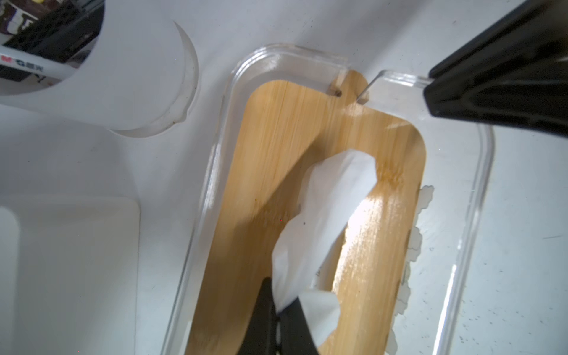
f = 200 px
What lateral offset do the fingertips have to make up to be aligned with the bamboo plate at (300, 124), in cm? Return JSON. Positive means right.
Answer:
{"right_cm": 1.1}
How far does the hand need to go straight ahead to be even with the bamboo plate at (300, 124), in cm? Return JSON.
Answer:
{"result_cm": 4.7}
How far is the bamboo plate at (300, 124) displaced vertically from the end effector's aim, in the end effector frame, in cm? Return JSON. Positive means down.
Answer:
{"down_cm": -6.1}
